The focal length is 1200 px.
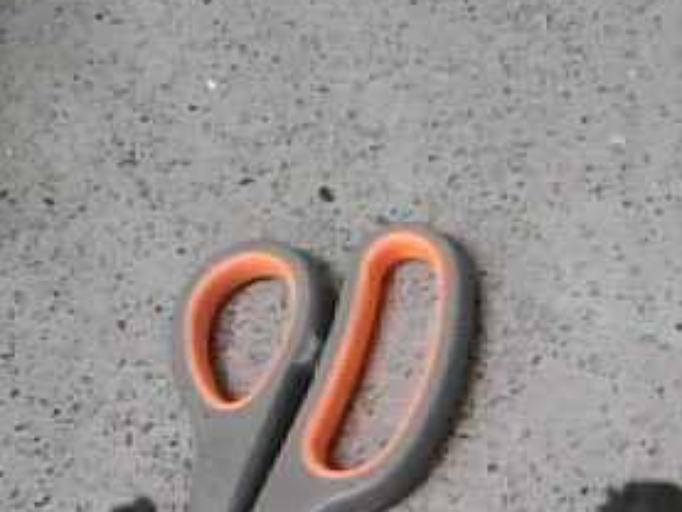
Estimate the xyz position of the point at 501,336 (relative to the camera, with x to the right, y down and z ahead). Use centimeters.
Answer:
(3.8, 1.9, 28.4)

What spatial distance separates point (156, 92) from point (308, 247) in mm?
85

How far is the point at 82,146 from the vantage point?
36.8 centimetres

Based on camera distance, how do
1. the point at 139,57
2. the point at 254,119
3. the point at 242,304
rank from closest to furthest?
1. the point at 242,304
2. the point at 254,119
3. the point at 139,57

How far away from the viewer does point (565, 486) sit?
25.9 centimetres

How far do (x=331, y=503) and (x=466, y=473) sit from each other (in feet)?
0.101

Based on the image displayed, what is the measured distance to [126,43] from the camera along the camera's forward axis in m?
0.387

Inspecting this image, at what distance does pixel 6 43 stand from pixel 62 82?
34 millimetres

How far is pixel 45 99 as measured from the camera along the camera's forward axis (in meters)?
0.385

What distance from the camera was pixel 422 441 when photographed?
0.871 feet

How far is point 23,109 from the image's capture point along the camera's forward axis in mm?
386

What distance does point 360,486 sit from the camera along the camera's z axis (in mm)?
264

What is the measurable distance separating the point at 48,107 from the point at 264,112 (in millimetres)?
77

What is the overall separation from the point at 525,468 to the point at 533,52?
0.396 ft

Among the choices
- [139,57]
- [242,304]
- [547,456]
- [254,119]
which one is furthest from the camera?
[139,57]

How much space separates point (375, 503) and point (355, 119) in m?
0.117

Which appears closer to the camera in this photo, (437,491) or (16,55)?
(437,491)

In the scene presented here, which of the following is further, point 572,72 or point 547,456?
point 572,72

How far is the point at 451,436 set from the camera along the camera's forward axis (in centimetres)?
27.4

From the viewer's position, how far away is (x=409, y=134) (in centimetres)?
32.7

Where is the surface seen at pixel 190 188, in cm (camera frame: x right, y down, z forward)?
(-4.2, -1.9, 34.3)

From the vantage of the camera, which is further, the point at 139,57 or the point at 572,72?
the point at 139,57

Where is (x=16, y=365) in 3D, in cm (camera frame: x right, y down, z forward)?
(-8.7, 2.9, 33.0)
